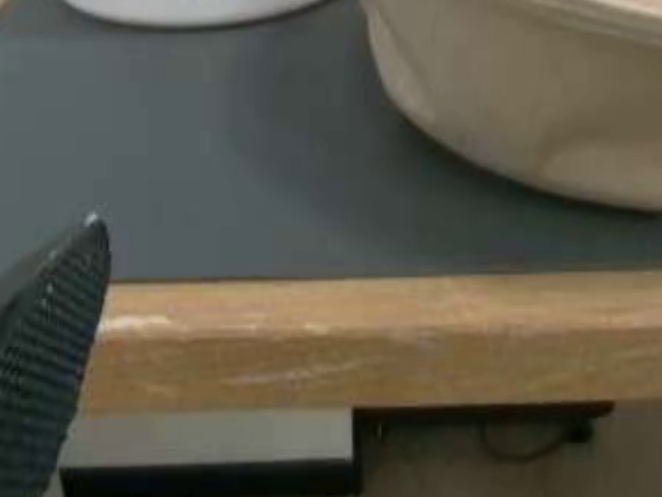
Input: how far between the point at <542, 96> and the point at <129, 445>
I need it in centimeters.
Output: 102.2
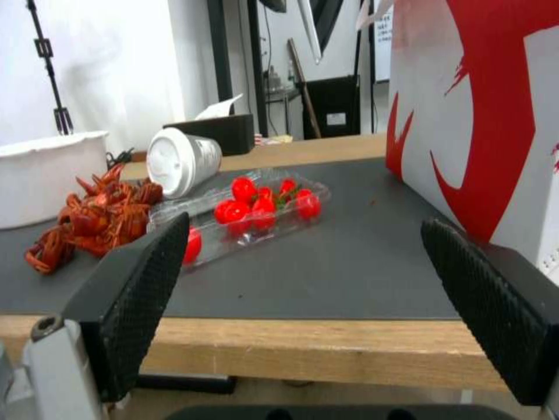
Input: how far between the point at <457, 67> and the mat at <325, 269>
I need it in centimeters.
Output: 17.6
